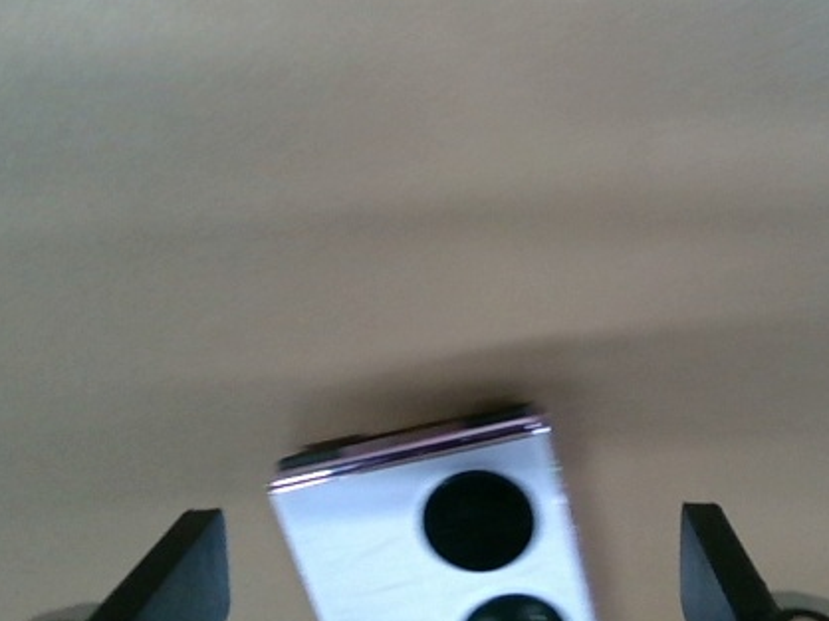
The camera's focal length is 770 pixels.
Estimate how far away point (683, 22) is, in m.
0.18
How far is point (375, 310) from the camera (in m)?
0.20
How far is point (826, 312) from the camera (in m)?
0.20
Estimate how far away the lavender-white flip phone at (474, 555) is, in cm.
21.0
